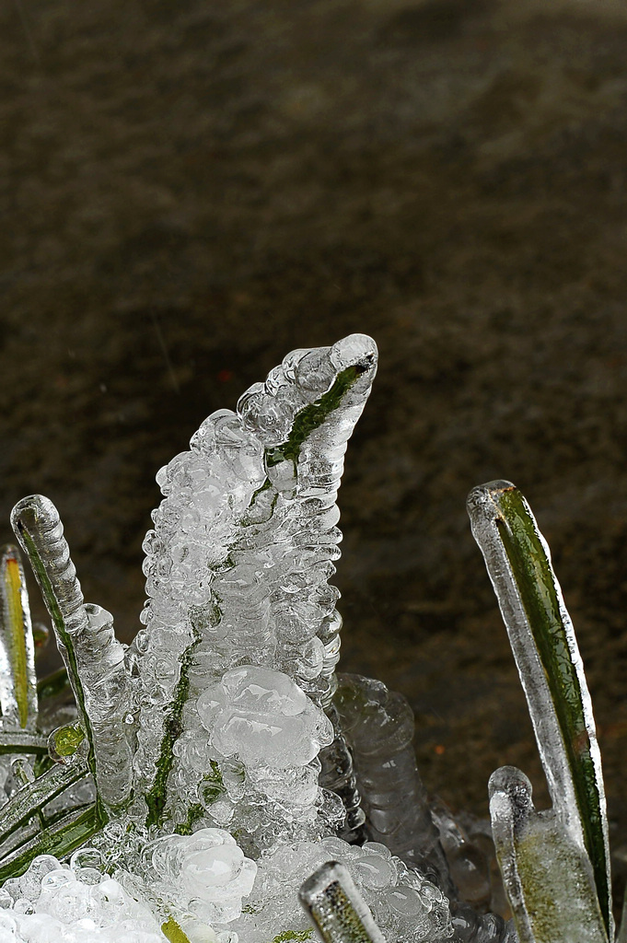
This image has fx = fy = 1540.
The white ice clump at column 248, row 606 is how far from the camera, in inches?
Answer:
10.1 in
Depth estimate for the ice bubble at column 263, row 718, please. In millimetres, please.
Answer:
251 mm
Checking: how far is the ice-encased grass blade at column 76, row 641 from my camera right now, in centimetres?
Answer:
25.9 cm
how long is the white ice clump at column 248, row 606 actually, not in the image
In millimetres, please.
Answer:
79 mm
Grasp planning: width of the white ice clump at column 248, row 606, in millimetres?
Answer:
32 mm
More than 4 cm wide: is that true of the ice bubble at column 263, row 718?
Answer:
nope
